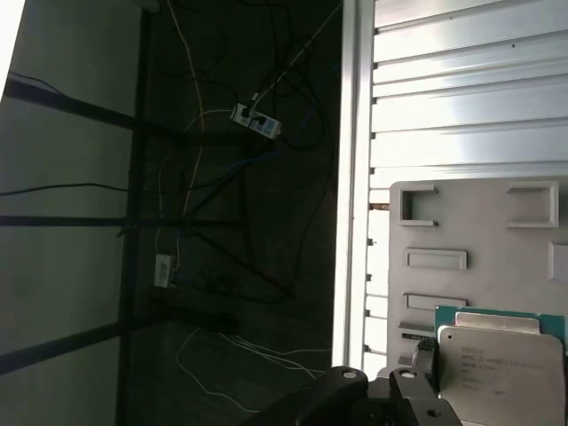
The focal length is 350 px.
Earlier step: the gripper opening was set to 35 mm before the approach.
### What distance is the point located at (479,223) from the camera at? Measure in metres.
around 0.32 m

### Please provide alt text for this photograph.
A processor chip rests on a grey plastic holder above a ribbed metal surface, with loose cables and power strips on the dark floor beyond.

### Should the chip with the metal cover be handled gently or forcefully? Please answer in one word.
Gently

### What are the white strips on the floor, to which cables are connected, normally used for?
They are normally used to supply electrical power to several devices at once.

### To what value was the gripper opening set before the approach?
The gripper opening was set to 35 mm.

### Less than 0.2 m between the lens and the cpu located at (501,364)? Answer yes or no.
yes

